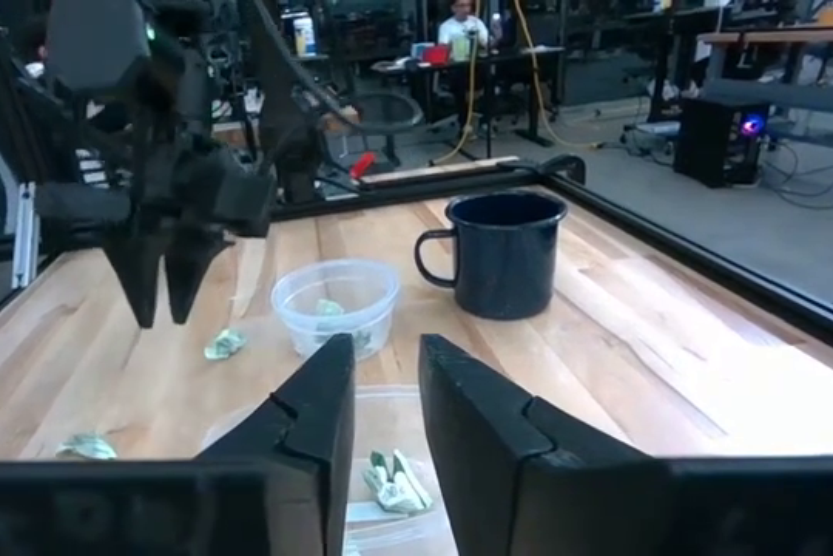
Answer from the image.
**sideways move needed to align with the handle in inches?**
right: 2.6 inches

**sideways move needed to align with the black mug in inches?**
right: 4.4 inches

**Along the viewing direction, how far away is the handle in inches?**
approximately 18.0 inches

